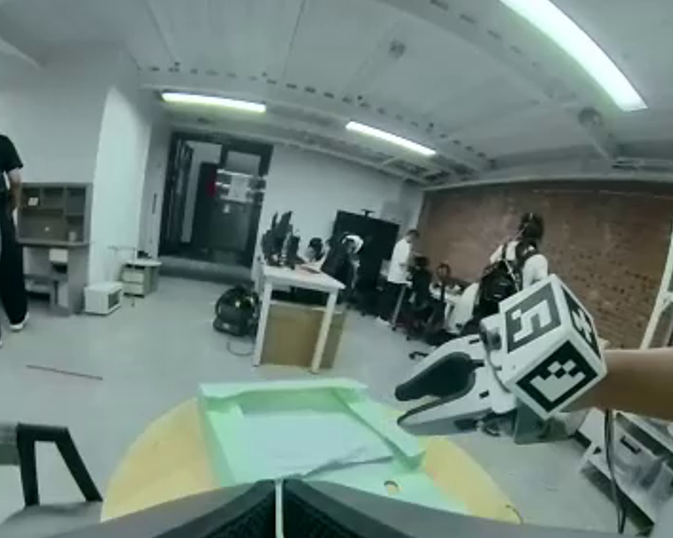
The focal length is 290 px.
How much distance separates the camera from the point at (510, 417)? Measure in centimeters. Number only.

22.3

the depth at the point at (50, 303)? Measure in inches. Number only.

83.1

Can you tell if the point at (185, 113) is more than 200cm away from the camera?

yes

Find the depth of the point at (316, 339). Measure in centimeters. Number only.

230.2

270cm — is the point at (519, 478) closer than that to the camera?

yes

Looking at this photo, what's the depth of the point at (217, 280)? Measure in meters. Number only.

4.848

